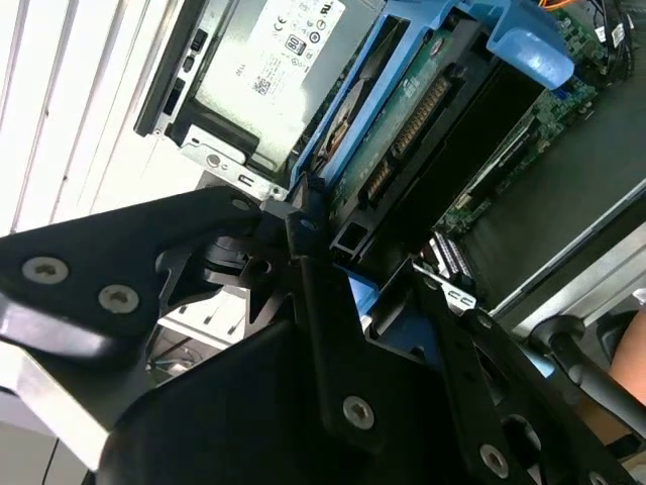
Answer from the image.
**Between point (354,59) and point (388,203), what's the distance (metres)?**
0.179 metres

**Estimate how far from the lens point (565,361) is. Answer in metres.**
0.575 metres

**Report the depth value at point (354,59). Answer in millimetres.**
261 millimetres

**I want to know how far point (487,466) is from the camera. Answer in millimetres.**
67 millimetres

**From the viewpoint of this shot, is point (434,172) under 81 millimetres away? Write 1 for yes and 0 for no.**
0

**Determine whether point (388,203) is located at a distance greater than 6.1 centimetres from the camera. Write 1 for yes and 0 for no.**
1

